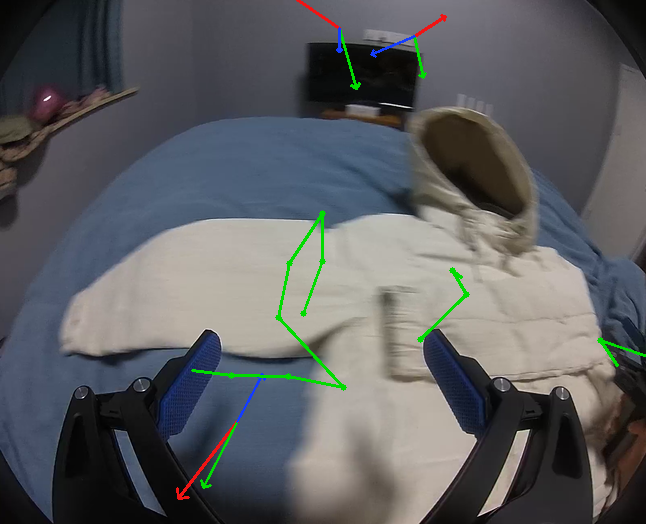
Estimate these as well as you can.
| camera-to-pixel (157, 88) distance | 1134 mm |
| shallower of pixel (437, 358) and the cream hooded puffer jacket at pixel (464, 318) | pixel (437, 358) |
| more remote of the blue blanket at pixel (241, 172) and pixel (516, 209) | the blue blanket at pixel (241, 172) |
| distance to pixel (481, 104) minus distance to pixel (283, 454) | 1017 mm |
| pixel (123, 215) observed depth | 411 mm |
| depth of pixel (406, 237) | 390 mm |
